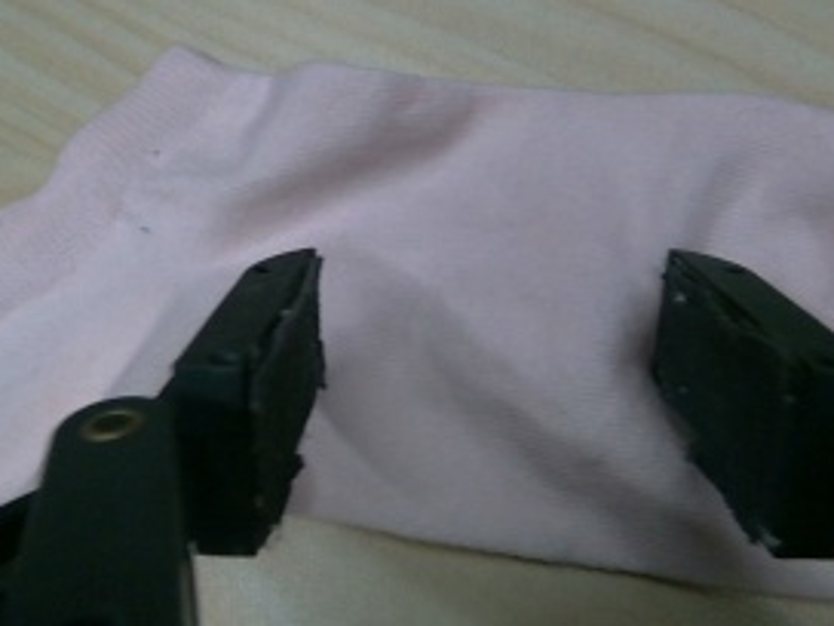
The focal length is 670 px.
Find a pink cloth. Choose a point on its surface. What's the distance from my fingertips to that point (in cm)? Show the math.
Where the fingertips would meet: pixel (484, 296), depth ≈ 11.2 cm
Pink cloth: pixel (492, 204), depth ≈ 12.3 cm
Forward = object depth − fingertip depth = 12.3 − 11.2 = 1.1 cm
Right of the fingertips ≈ 0.2 cm
Down from the fingertips ≈ -1.6 cm
Distance = √(forward² + right² + down²) = √(1.1² + 0.2² + (-1.6)²) = 2.0 cm
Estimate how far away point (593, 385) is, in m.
0.111
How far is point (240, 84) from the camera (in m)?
0.139
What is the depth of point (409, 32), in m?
0.137
